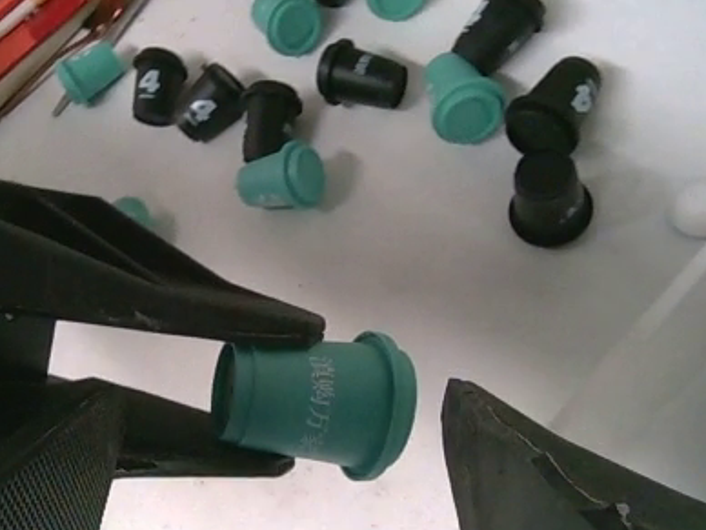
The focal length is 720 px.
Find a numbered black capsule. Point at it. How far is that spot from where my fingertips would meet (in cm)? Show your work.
Where the fingertips would meet: pixel (254, 404), depth ≈ 14.9 cm
Numbered black capsule: pixel (161, 75), depth ≈ 45.6 cm
Forward = object depth - fingertip depth = 45.6 - 14.9 = 30.7 cm
Right of the fingertips ≈ -7.2 cm
Down from the fingertips ≈ -17.2 cm
Distance = sqrt(forward^2 + right^2 + down^2) = sqrt(30.7^2 + (-7.2)^2 + (-17.2)^2) = 35.9 cm
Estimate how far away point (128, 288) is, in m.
0.154
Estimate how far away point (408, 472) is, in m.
0.315
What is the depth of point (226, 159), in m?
0.439
